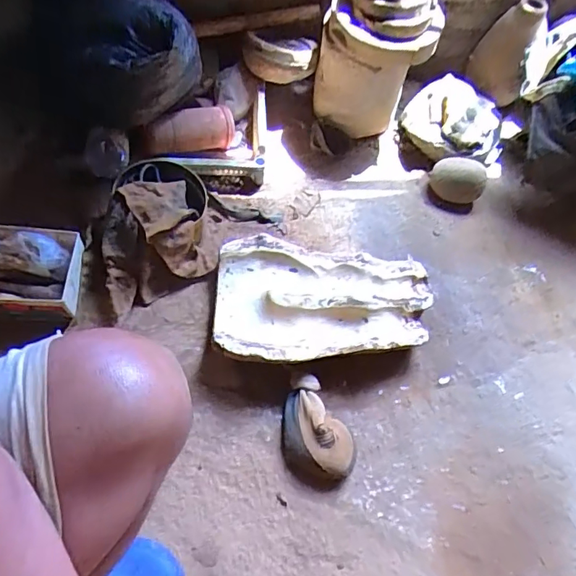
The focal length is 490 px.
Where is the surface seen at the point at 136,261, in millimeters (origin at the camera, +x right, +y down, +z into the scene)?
(-244, -43, 784)

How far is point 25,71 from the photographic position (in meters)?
0.849

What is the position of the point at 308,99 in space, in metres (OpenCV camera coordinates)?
(0.048, -0.438, 1.130)

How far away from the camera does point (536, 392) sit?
0.800m

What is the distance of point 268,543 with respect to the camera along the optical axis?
2.182 feet

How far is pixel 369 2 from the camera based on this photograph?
78.9 centimetres

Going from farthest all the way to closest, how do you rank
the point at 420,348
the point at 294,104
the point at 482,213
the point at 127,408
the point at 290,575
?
1. the point at 294,104
2. the point at 482,213
3. the point at 420,348
4. the point at 290,575
5. the point at 127,408

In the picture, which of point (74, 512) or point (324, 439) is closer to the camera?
point (74, 512)

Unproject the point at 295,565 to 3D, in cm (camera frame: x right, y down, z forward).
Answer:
(1.0, 37.5, 65.6)

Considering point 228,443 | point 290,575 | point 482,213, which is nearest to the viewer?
point 290,575

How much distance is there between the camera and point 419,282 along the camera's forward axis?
32.22 inches

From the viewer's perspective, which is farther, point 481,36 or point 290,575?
point 481,36

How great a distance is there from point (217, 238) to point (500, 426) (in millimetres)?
572

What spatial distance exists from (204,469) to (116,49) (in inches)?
23.86

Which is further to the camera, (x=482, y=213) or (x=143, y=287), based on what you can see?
(x=482, y=213)

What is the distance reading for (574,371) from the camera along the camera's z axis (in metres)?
0.823

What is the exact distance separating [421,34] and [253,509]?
809mm

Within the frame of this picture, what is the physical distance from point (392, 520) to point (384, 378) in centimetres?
20.9

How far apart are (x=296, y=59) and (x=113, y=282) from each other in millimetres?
546

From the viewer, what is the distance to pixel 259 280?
2.699ft

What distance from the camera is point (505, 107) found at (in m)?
1.072

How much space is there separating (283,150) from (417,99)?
0.299 m

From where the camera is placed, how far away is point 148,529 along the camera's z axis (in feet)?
2.165
